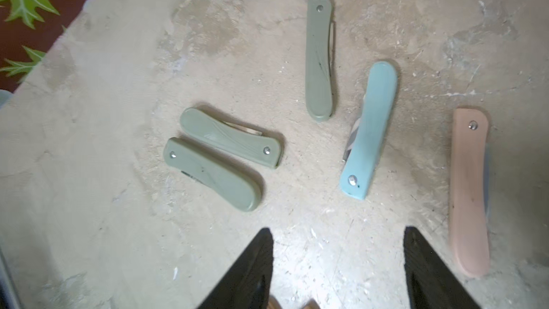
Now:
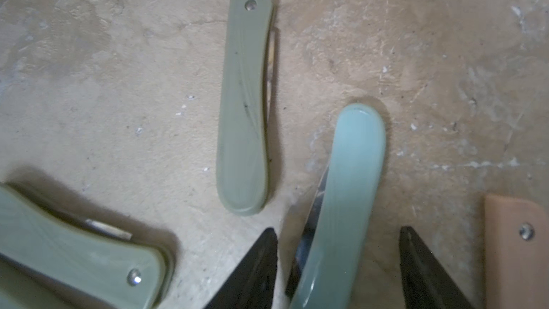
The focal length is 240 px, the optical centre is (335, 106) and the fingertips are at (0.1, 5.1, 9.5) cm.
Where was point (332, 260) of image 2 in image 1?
[367, 138]
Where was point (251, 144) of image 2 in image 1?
[323, 84]
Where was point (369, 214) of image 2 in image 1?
[387, 118]
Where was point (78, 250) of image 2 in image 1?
[238, 138]
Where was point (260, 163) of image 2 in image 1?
[329, 93]
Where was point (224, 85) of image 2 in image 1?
[307, 53]
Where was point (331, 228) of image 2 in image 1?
[366, 125]
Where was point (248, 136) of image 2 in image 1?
[321, 79]
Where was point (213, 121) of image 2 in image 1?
[300, 75]
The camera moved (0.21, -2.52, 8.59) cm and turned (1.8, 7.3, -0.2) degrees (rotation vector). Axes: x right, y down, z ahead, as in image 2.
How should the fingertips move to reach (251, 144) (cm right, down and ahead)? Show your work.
Same point in image 1: (323, 84)
Lens distortion: small, but non-square pixels can throw off triangulation
Depth ~ 10.1 cm
Right of the camera = (x - centre x) * depth / focal length = (251 - 335) * 10.1 / 240 = -3.5 cm
Down from the camera = (y - centre y) * depth / focal length = (144 - 106) * 10.1 / 240 = 1.6 cm
From the fingertips = (right, down, depth) - fingertips = (-3.5, 1.6, 10.1) - (0.1, 5.1, 9.5) = (-3.6, -3.5, 0.6) cm
Between the fingers? no
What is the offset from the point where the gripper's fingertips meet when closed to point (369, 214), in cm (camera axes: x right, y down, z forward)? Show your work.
Same point in image 1: (387, 118)
Lens distortion: small, but non-square pixels can throw off triangulation
Depth ~ 9.6 cm
Right of the camera ~ 1.4 cm
Down from the camera ~ 4.0 cm
From the fingertips = (right, down, depth) - fingertips = (1.4, 4.0, 9.6) - (0.1, 5.1, 9.5) = (1.3, -1.1, 0.1) cm
Between the fingers? maybe
